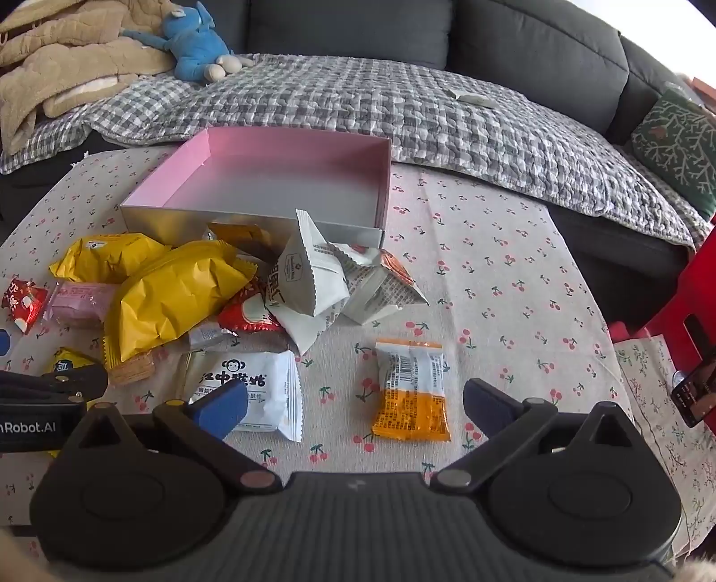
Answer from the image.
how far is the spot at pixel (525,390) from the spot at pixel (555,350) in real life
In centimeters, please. 6.0
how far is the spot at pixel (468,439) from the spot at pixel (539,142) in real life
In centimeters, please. 46.3
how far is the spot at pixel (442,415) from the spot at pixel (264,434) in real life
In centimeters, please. 11.3
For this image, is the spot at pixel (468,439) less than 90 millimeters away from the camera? No
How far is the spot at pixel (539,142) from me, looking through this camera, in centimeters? 42.2
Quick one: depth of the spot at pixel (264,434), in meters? 0.189
